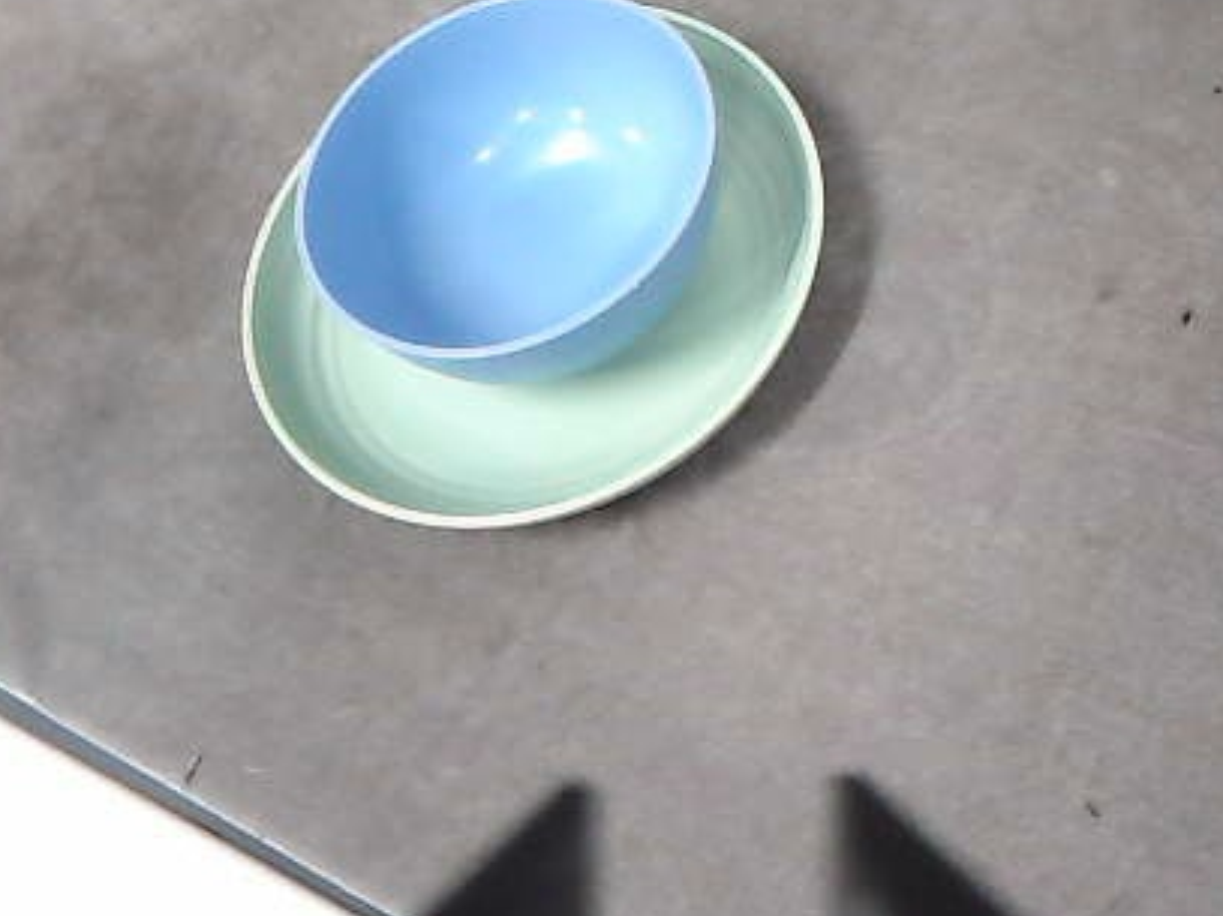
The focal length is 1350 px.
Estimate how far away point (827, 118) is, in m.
0.460
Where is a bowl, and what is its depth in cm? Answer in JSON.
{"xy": [506, 208], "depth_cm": 46.2}
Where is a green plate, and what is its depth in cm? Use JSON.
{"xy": [431, 448], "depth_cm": 44.3}
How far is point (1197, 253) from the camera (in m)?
0.405
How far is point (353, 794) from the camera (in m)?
0.404
